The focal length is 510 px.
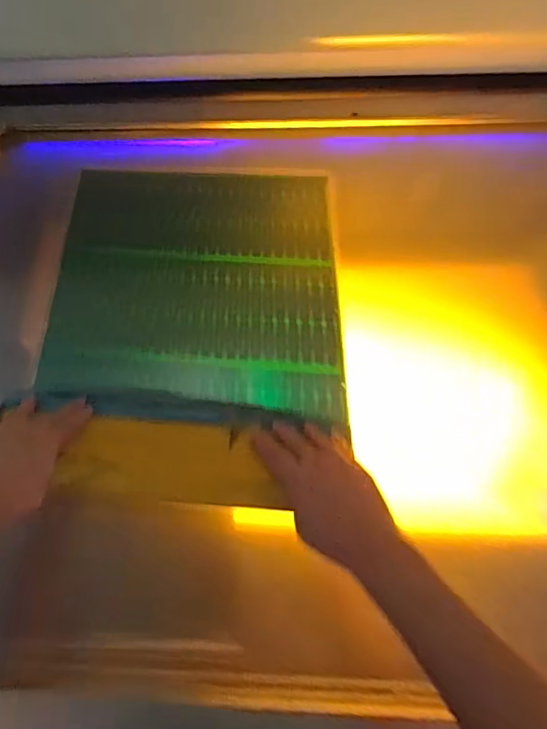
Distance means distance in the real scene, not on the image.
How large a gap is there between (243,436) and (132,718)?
0.269 metres

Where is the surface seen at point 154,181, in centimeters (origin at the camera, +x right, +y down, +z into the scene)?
(-18.9, -29.2, 73.2)

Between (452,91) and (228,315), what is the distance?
2.366 ft

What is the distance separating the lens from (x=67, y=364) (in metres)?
0.617

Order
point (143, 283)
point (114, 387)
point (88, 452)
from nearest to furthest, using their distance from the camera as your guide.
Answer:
point (88, 452), point (114, 387), point (143, 283)

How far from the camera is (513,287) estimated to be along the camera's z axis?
1046 millimetres

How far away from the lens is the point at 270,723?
0.529m

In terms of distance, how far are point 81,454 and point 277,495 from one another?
204 mm

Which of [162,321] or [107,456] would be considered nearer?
[107,456]

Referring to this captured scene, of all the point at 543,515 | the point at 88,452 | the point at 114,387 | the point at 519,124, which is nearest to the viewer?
the point at 88,452

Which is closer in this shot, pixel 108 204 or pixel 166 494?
pixel 166 494

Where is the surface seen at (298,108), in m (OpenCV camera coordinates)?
(0.046, -0.536, 0.993)

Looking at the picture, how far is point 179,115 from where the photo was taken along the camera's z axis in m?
0.956

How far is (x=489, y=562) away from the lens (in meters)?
0.987

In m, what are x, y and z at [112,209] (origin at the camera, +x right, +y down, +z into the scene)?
(-0.246, -0.238, 0.700)

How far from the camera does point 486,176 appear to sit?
111.6 centimetres

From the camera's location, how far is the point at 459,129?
1070mm

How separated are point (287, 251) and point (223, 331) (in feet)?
0.504

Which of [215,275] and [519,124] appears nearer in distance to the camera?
[215,275]

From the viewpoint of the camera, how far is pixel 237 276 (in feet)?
2.286

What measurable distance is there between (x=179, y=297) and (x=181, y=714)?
1.430ft

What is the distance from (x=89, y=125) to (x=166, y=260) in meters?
0.410

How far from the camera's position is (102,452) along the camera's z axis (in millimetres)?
543
